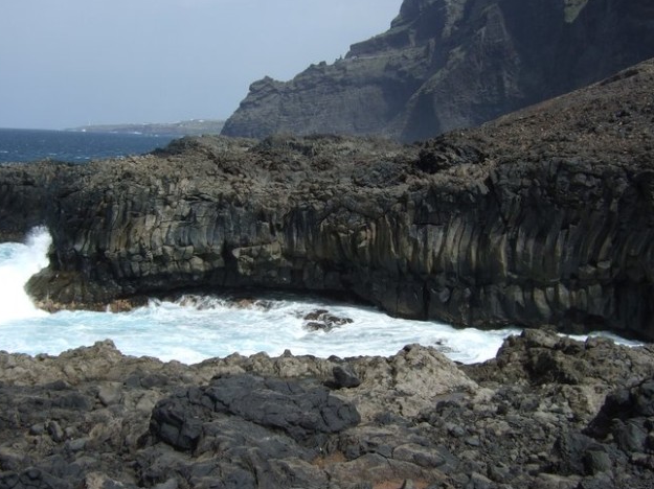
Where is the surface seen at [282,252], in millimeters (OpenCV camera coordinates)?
(-1297, 225, 22065)

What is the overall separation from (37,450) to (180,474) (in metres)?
2.09

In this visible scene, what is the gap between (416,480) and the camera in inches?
308

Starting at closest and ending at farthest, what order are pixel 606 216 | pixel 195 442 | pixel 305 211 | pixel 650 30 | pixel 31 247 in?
pixel 195 442
pixel 606 216
pixel 305 211
pixel 31 247
pixel 650 30

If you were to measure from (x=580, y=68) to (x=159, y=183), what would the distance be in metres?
55.7

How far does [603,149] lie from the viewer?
1986cm

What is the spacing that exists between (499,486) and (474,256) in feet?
41.1

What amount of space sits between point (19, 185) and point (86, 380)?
74.3ft

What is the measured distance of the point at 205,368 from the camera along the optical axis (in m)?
11.6

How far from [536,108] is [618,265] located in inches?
734

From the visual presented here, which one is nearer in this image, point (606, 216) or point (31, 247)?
point (606, 216)

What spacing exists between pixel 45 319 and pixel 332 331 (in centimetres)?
803

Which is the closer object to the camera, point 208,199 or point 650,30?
point 208,199

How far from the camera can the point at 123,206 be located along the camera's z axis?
22020mm

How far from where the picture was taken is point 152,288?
2240 cm

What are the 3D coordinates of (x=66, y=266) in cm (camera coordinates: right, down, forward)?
(-783, 68, 2286)

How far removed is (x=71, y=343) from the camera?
59.6 ft

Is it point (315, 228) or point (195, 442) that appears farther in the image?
point (315, 228)

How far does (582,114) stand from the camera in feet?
92.9

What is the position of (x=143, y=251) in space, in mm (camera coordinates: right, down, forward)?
(-5220, 193, 21751)

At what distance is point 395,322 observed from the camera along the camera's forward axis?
20.3m

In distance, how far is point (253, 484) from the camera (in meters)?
7.29

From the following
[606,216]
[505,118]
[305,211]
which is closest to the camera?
[606,216]
